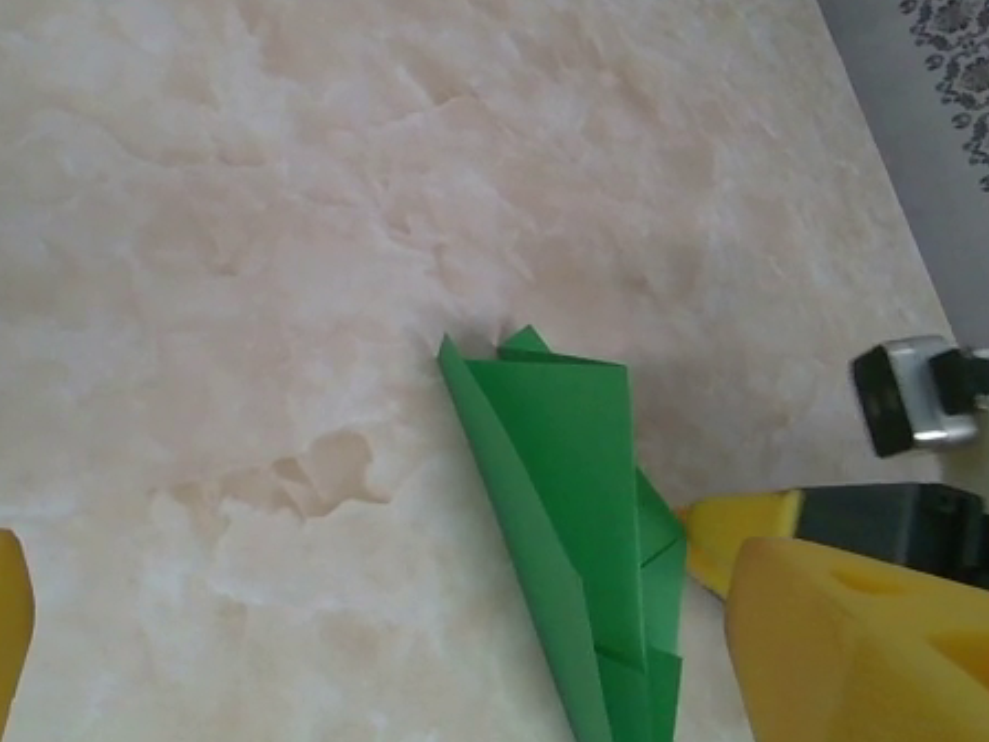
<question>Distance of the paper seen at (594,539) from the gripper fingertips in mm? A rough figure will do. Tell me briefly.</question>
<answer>The fingertips are 219 millimetres from the paper.</answer>
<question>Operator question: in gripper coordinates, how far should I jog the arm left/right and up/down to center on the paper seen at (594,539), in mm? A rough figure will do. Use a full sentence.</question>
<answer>It's 73 millimetres to the right and 140 millimetres down in the gripper's frame.</answer>
